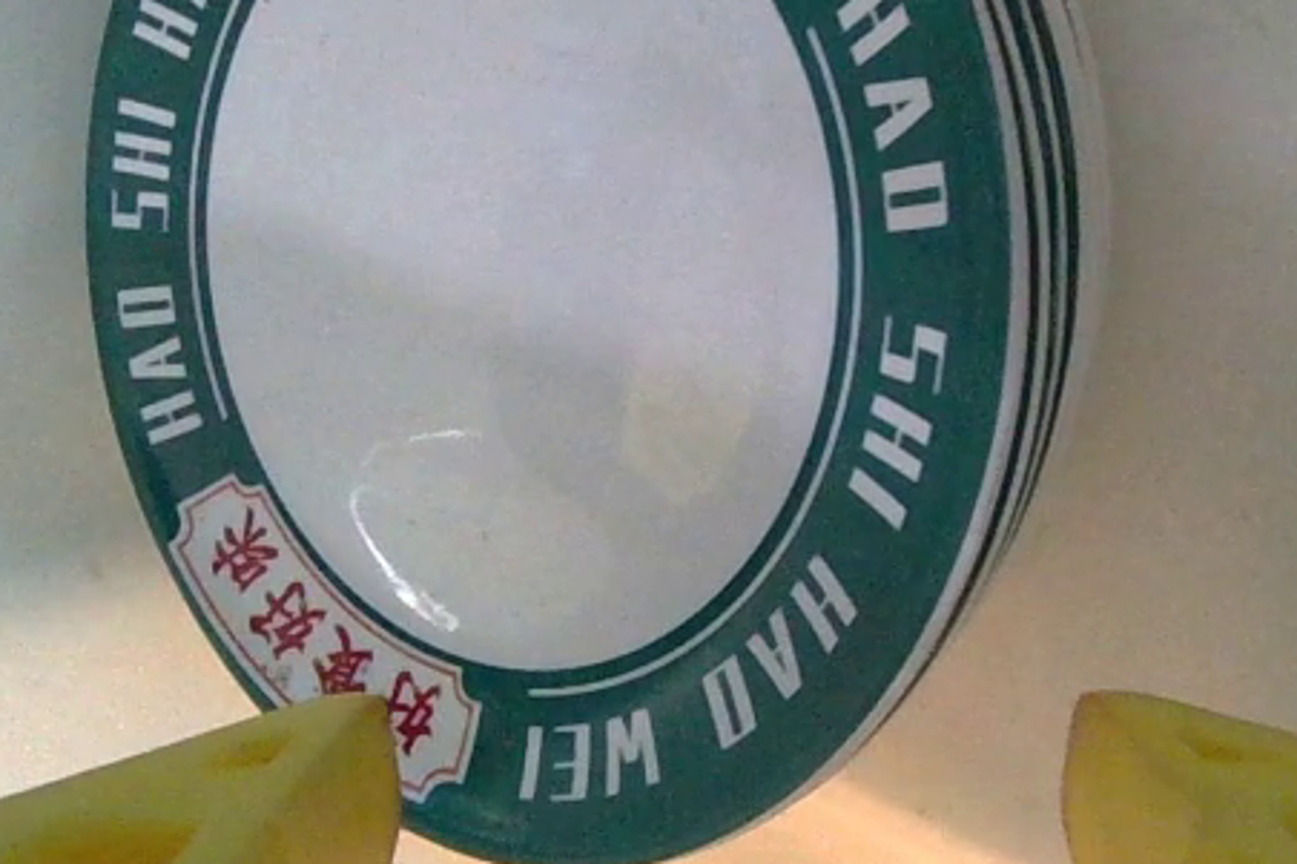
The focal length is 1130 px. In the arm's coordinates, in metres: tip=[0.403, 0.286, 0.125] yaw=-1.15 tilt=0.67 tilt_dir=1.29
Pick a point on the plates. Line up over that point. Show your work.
Plates: at (569, 236)
Going straight down, the gripper lands at: (928, 609)
Gap right in the image ≈ -0.062 m
Gap up in the image ≈ 0.045 m
Image right, in the arm's axes = (cos(yaw), sin(yaw)) = (cos(-1.15), sin(-1.15)) = (0.408, -0.913)
Image up, in the arm's axes = (-sin(yaw), cos(yaw)) = (0.913, 0.408)
Move = gap right × image right + gap up × image up = -0.062 × (0.408, -0.913) + 0.045 × (0.913, 0.408) = (0.016, 0.075) m
Target = tip + move = (0.403, 0.286) + (0.016, 0.075) = (0.419, 0.361) m
Length of the move = √(0.016² + 0.075²) = 0.077 m
Lined up before moving (within 0.02 m)? 0.077 ≥ 0.02, so no
